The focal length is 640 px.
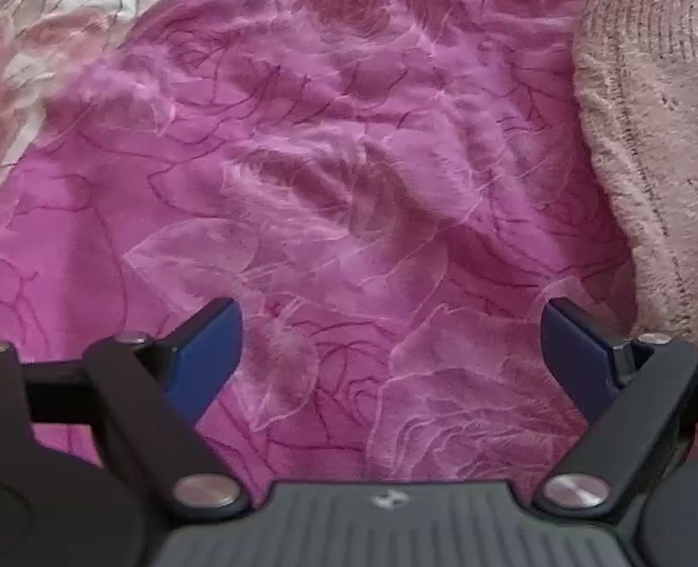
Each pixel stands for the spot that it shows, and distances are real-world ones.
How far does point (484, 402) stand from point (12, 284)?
0.537ft

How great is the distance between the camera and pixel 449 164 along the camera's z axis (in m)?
0.240

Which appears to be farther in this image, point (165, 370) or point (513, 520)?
point (165, 370)

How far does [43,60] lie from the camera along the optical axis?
0.869ft

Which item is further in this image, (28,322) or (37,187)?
(37,187)

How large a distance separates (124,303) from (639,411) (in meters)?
0.173

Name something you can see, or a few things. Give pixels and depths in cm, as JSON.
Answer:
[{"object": "bed", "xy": [383, 14], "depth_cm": 28.2}, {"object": "pink knit sweater", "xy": [681, 142], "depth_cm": 22.6}]

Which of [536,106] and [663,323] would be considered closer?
[663,323]

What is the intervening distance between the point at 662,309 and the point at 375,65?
16.5 centimetres

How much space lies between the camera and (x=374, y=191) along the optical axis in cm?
23.7

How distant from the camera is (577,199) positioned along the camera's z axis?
9.16 inches

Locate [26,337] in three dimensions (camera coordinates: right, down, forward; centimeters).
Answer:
(-10.6, 2.2, 19.0)

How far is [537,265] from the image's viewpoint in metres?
0.212

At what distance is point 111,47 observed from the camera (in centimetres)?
27.5

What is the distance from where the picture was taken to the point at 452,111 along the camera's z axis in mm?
258

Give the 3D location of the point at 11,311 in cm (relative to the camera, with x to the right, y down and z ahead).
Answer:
(-11.4, 1.4, 19.4)

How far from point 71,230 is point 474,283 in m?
0.148

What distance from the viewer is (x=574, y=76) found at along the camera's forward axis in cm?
24.5
